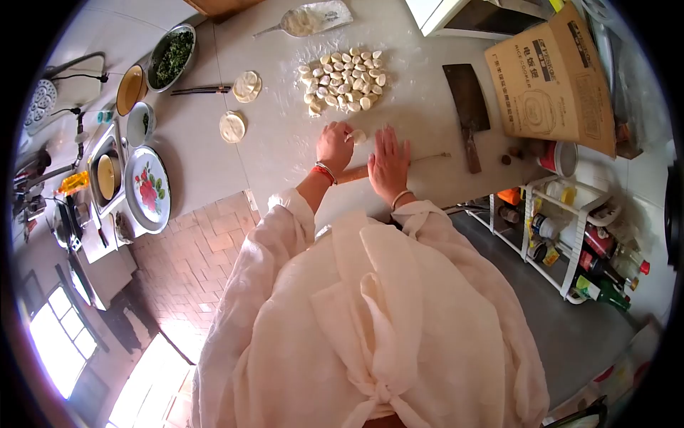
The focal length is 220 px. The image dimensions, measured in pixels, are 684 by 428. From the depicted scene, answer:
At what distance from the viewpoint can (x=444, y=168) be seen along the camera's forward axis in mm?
513

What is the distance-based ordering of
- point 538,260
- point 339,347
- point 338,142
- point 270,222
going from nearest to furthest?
1. point 339,347
2. point 270,222
3. point 338,142
4. point 538,260

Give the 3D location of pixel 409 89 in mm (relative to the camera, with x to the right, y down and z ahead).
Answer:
(149, -310, 461)

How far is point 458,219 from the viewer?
1.241 metres

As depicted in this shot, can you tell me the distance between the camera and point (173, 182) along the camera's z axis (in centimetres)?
52.4

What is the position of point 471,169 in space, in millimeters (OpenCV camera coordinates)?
(331, -123, 512)

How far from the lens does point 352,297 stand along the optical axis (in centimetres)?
19.4

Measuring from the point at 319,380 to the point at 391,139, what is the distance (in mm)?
472

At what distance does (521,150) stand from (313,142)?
23.56 inches

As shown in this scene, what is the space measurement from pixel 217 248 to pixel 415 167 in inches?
58.96

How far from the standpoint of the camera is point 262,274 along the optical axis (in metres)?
0.267

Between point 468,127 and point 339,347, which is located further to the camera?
point 468,127

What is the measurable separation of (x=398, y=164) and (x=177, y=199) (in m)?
0.670

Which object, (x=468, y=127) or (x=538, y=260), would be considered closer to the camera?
(x=468, y=127)

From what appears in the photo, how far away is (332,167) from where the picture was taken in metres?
0.433

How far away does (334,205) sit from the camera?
0.554 metres

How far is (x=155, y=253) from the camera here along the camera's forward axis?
4.883 feet

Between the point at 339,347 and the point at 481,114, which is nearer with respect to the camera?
the point at 339,347

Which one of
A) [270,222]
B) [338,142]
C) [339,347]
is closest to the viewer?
[339,347]

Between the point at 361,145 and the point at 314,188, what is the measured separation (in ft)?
0.592

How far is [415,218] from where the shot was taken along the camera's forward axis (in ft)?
1.357

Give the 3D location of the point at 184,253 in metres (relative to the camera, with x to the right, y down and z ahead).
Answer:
(-1.420, 0.331, 1.480)

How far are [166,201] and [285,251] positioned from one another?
57.0 centimetres
